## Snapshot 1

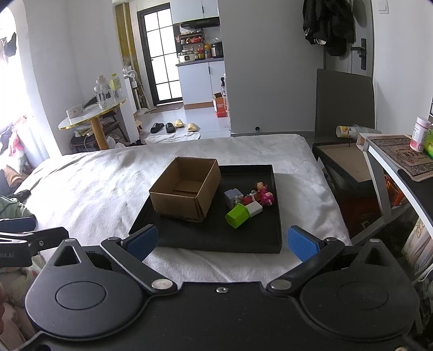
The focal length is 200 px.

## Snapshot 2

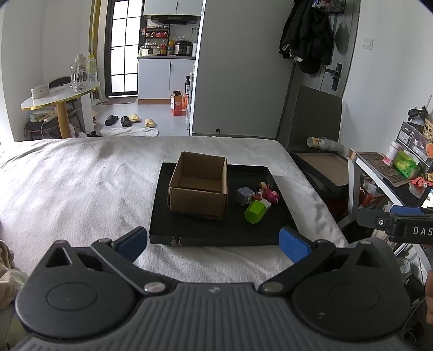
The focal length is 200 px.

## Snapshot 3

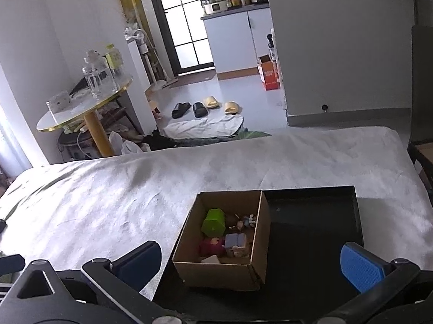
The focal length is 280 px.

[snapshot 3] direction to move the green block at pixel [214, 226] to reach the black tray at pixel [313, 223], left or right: right
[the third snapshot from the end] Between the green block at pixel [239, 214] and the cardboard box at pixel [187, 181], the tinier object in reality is the green block.
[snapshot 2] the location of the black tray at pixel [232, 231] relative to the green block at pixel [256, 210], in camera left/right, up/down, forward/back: 0.070 m left, 0.055 m down and 0.016 m back
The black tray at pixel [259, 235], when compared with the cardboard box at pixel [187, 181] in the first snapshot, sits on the right.
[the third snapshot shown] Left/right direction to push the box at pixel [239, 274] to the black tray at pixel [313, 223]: right.
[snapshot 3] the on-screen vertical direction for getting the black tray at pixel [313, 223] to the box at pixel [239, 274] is down
